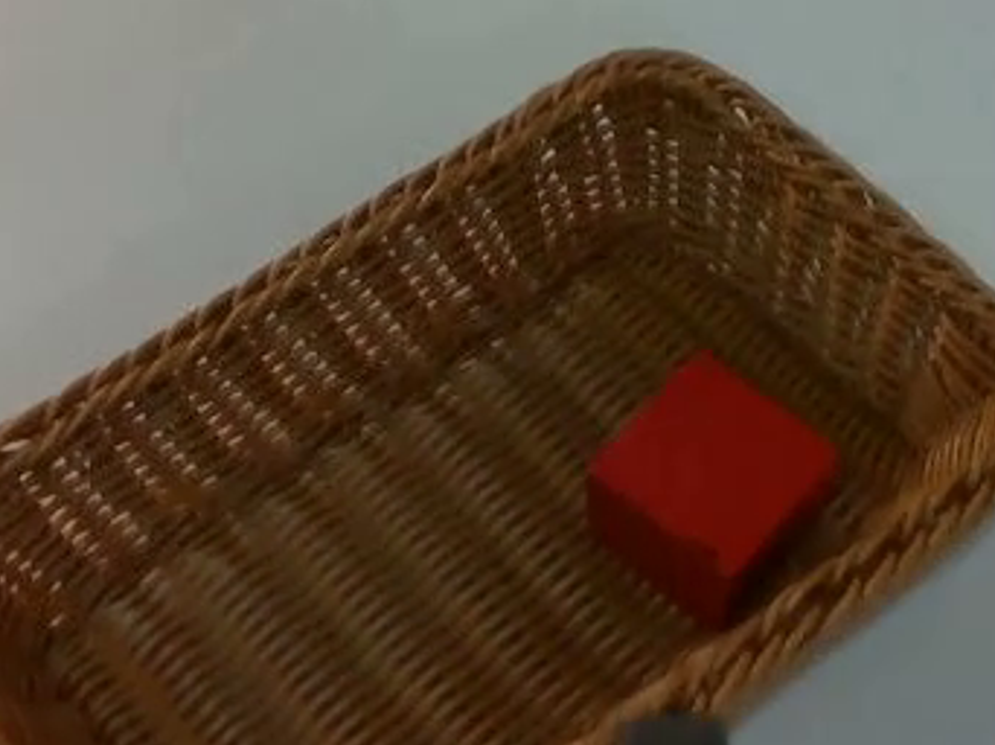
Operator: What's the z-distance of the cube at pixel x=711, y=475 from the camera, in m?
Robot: I'd estimate 0.474 metres.
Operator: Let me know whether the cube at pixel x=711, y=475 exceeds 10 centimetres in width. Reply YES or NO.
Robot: NO
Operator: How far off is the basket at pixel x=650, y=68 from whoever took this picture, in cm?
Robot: Approximately 55.9 centimetres.
